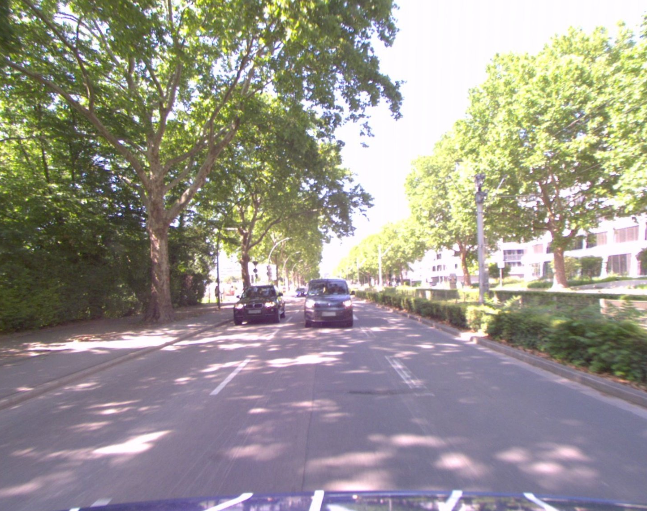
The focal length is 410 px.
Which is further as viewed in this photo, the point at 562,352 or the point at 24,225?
the point at 24,225

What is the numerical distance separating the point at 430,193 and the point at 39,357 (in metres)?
56.0

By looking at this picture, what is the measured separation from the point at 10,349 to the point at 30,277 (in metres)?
3.80

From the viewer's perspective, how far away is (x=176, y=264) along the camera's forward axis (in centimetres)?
2886

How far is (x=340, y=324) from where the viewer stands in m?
15.2

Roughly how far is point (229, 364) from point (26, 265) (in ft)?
34.0

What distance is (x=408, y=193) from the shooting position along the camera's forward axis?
6736 cm

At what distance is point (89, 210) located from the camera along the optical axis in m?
18.5

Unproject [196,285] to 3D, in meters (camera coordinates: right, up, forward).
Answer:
(-10.66, -2.55, 33.81)

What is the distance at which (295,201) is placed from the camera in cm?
3950

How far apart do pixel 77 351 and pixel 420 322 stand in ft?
39.6

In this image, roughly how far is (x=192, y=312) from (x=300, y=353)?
1811cm

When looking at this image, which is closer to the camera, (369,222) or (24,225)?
(24,225)

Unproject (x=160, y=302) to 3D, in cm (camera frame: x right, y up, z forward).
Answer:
(-720, -210, 1775)

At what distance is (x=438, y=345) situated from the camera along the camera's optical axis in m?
11.0

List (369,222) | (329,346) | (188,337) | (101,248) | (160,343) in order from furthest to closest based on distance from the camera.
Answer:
(369,222) > (101,248) > (188,337) > (160,343) > (329,346)

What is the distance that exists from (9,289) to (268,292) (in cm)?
987

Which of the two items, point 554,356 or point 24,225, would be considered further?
point 24,225

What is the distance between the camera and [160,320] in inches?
687

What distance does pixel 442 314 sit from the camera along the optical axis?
1511 centimetres

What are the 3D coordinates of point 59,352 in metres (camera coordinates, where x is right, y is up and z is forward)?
(-7.05, -2.61, 10.65)

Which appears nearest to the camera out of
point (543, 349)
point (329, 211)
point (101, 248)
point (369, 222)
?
point (543, 349)

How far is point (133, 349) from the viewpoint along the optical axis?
11083 mm
